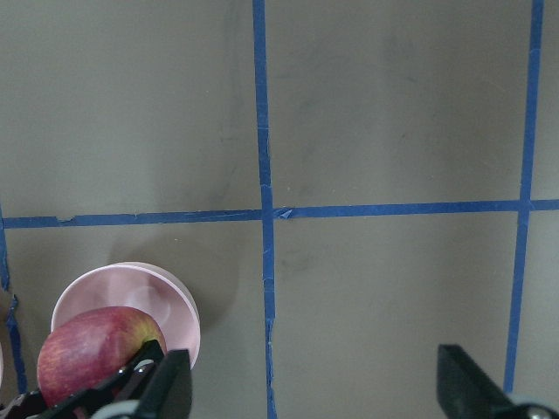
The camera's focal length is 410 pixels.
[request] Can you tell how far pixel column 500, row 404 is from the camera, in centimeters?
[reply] 11.0 cm
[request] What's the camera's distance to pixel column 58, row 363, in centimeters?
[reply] 26.0 cm
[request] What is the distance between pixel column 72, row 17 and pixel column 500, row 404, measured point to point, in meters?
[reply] 0.380 m
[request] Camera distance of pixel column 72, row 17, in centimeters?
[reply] 32.9 cm
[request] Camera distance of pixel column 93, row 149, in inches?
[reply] 13.7 in
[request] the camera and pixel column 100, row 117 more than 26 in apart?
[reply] no
